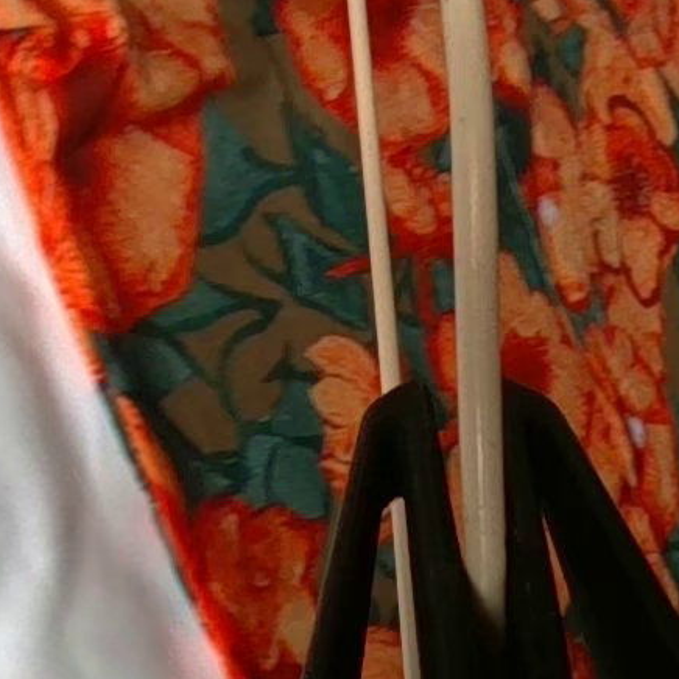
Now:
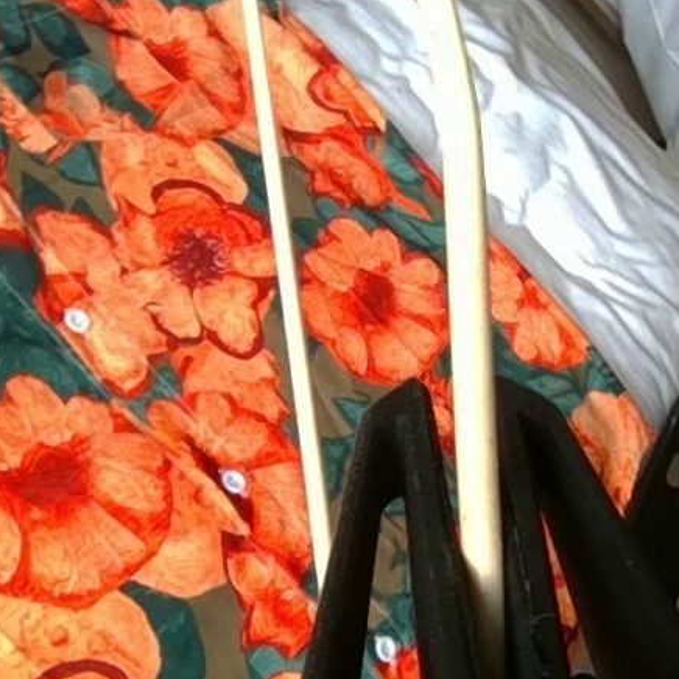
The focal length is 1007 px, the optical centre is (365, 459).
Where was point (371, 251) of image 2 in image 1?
out of view
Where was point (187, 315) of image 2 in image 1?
[614, 242]
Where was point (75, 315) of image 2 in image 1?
[547, 205]
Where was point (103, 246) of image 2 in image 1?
[573, 143]
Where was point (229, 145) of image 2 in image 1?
[665, 81]
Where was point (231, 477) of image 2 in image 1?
[633, 424]
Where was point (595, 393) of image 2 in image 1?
out of view
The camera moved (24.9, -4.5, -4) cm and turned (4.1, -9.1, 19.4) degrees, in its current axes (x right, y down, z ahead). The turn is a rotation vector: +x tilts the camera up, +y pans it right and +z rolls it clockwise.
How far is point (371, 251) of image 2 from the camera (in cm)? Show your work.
Same point in image 1: out of view, so can't triangulate
Estimated depth ≈ 58.2 cm
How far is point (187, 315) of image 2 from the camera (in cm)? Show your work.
Same point in image 1: (614, 242)
Lens distortion: small
Without the rotation = (614, 242) rotated by (-4.1, 9.1, -19.4) degrees = (704, 207)
Disparity in x = 704 − 187 = 517 px
Pixels from centre = 704 − 365 = 339 px
Depth = (focal length × move right − pixels from centre × move ahead) ÷ disparity = (1007 × 24.9 − 339 × (-4)) ÷ 517 = (25074.3 − (-1356)) ÷ 517 = 26430.3 ÷ 517 = 51.1 cm
